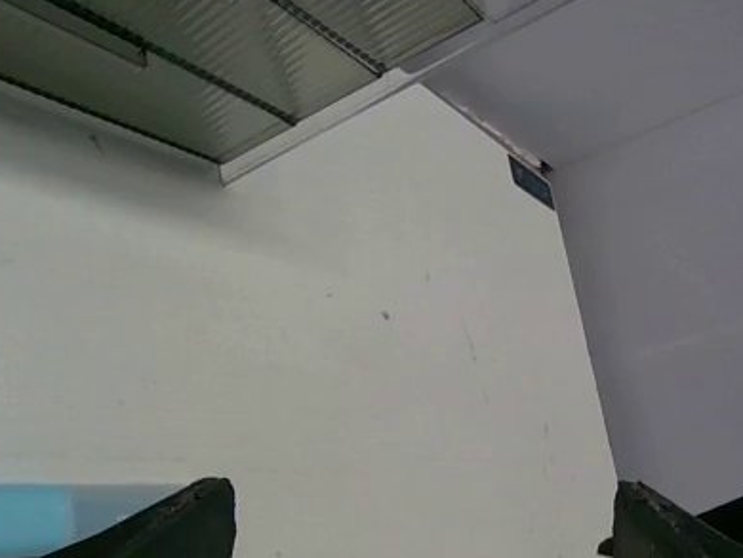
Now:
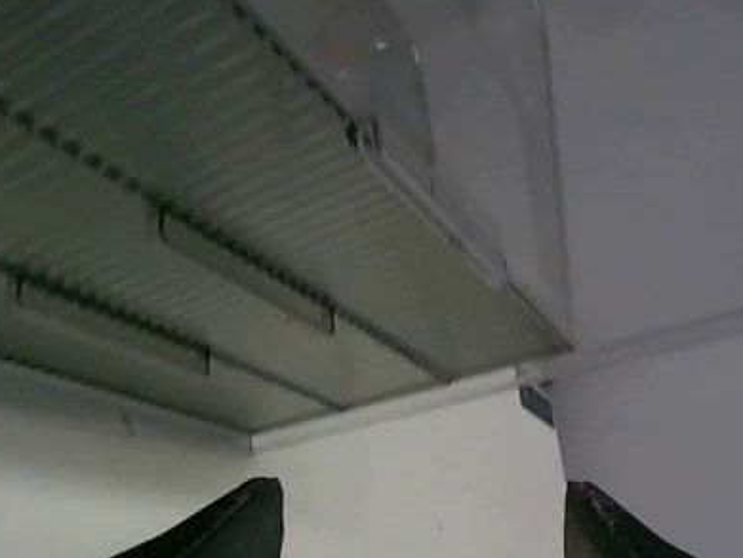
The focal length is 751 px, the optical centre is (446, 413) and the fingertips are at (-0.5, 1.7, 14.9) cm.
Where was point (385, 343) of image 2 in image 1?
[298, 18]
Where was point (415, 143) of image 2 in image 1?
out of view
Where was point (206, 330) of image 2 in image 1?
[129, 5]
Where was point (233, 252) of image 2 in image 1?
out of view
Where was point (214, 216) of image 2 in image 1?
out of view
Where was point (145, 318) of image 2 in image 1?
out of view
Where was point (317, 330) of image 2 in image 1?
out of view
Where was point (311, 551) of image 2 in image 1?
[289, 277]
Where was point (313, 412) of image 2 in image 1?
[268, 129]
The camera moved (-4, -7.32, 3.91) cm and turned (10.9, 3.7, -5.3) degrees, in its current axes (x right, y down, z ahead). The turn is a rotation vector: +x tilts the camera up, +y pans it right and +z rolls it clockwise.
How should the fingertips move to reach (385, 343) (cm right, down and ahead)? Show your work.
Same point in image 1: (298, 18)
Lens distortion: small
Corrected for the turn = (298, 18) rotated by (-10.9, -3.7, 5.3) degrees = (289, 169)
Parallax in y = 169 - 343 = -174 px
Pixels from centre = 169 - 413 = -244 px
Depth = (focal length * move down - pixels from centre * move ahead) / parallax = (751 * (-7.32) - (-244) * 3.91) / (-174) = (-5497.32 - (-954.04)) / (-174) = -4543.28 / (-174) = 26.1 cm
Right of the camera = (x - centre x) * depth / focal length = (385 - 446) * 26.1 / 751 = -2.1 cm
Down from the camera = (y - centre y) * depth / focal length = (343 - 413) * 26.1 / 751 = -2.4 cm
From the fingertips = (right, down, depth) - fingertips = (-2.1, -2.4, 26.1) - (-0.5, 1.7, 14.9) = (-1.6, -4.1, 11.2) cm
Would closing now pinch that exact spot? no
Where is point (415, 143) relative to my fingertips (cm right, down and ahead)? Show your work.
Same point in image 1: out of view, so can't triangulate
Depth ≈ 18.3 cm
Right of the camera = (x - centre x) * depth / focal length = (415 - 446) * 18.3 / 751 = -0.8 cm
Down from the camera = (y - centre y) * depth / focal length = (143 - 413) * 18.3 / 751 = -6.6 cm
From the fingertips = (right, down, depth) - fingertips = (-0.8, -6.6, 18.3) - (-0.5, 1.7, 14.9) = (-0.3, -8.3, 3.4) cm
Would closing now pinch that exact spot? no
